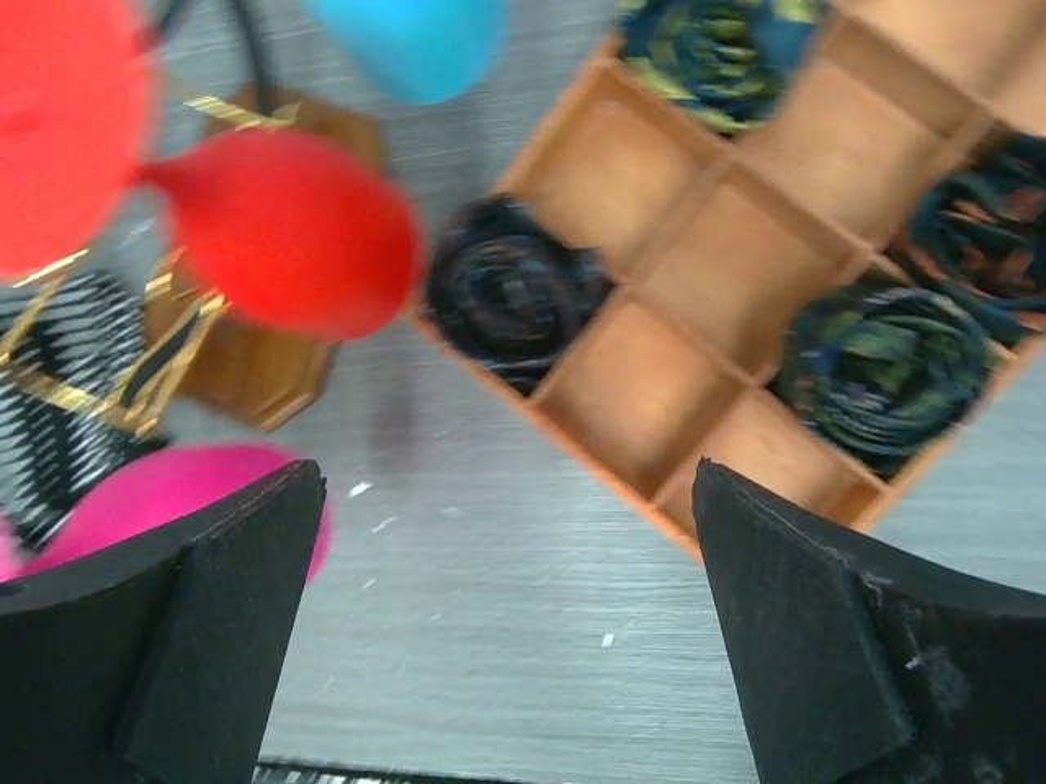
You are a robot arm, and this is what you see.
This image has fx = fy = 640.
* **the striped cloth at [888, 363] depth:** 30.7 cm
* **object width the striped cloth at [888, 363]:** 8.8 cm
